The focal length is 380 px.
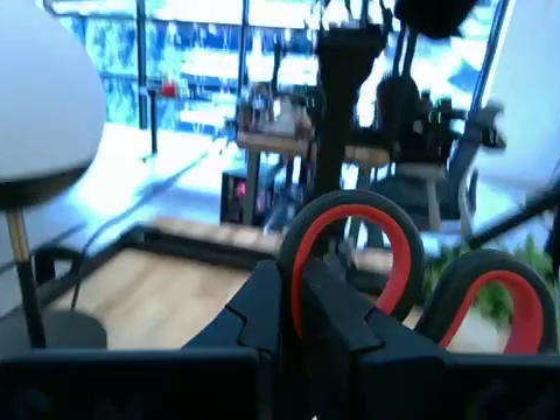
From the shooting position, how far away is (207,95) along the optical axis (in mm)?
4078

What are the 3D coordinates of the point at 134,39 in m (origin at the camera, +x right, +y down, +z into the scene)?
(-1.581, -1.855, 4.008)

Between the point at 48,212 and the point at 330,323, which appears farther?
the point at 48,212

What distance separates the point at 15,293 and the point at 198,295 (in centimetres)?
178.4

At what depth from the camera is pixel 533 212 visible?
0.574 metres

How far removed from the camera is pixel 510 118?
371.9 cm

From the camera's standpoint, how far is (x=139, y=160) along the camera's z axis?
420.1 cm

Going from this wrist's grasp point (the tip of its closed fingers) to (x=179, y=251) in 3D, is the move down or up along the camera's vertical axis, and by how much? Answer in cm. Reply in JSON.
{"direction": "down", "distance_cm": 5.9}

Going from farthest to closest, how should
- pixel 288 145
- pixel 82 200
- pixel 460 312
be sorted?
pixel 82 200, pixel 288 145, pixel 460 312

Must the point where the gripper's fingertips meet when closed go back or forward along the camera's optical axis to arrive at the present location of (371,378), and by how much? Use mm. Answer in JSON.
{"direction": "back", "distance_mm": 58}

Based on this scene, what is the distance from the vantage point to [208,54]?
12.949 ft

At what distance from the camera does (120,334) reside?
1.625 feet

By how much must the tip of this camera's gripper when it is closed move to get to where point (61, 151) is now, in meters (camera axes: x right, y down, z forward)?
(-0.192, -0.071, 0.204)

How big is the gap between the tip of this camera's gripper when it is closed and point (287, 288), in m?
0.019

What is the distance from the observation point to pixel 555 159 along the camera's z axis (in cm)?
378.0

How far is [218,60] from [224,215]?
7.055 ft

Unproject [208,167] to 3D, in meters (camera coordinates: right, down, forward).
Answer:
(-0.769, -0.451, 3.992)

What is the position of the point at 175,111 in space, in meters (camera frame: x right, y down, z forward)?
(-1.178, -1.105, 4.186)

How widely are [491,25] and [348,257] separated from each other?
3.762 m

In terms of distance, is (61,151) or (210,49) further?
(210,49)

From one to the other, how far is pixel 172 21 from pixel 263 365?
14.708ft

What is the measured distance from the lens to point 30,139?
293 millimetres

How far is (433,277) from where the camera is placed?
557mm

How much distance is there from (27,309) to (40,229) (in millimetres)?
2508

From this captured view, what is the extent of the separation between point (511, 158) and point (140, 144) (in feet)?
13.026

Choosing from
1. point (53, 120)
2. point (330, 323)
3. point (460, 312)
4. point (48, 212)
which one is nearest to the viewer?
point (330, 323)
